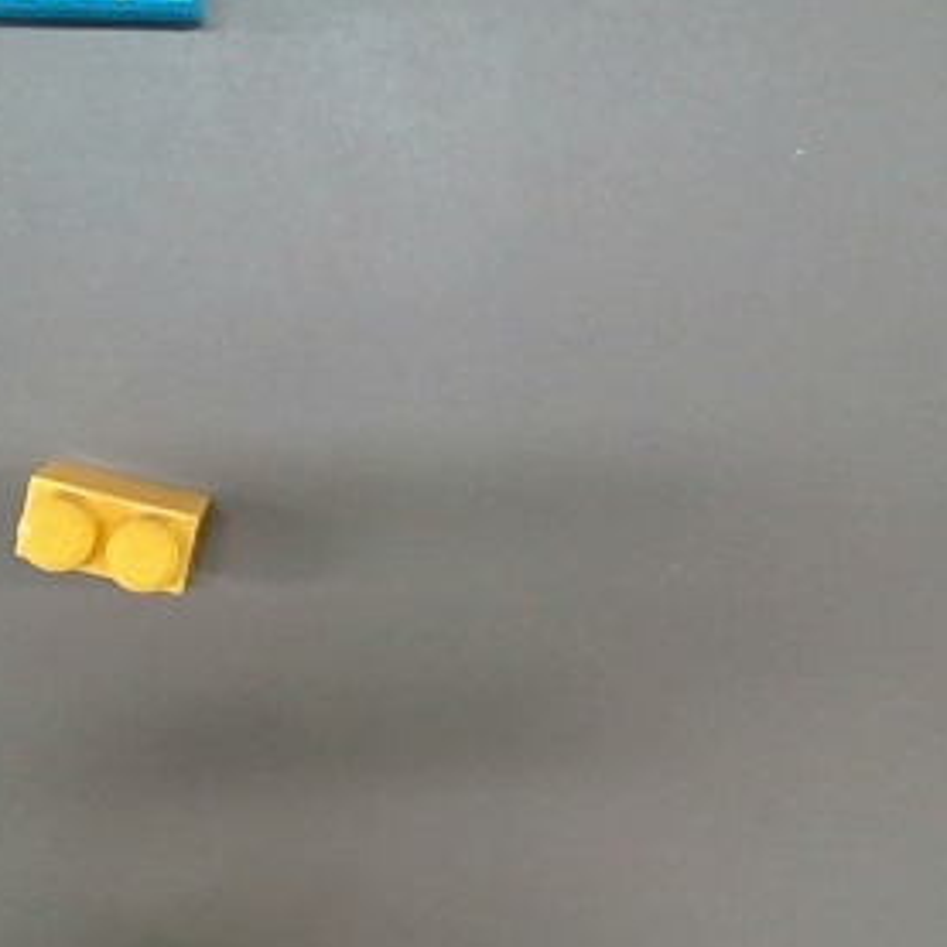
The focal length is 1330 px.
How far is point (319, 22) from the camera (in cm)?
48.0
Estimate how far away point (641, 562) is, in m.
0.539
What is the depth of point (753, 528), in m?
0.539
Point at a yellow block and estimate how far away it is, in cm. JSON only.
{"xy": [90, 521], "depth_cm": 47.3}
